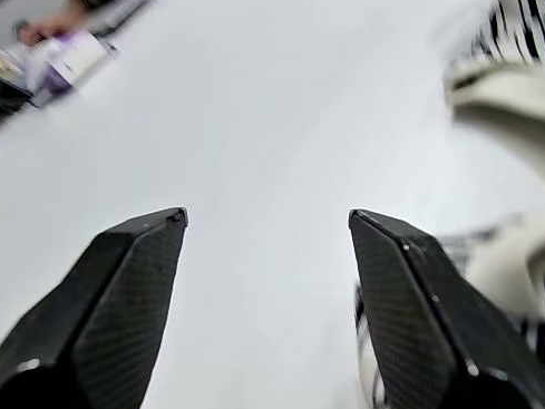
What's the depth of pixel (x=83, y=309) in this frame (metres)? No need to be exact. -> 0.06 metres
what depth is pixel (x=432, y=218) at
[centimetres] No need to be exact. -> 15 centimetres
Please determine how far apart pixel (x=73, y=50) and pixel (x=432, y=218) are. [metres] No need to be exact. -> 0.66 metres
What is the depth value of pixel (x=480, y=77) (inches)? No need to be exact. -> 8 inches
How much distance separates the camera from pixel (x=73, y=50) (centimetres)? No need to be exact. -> 58 centimetres
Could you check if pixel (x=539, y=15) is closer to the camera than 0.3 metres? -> yes
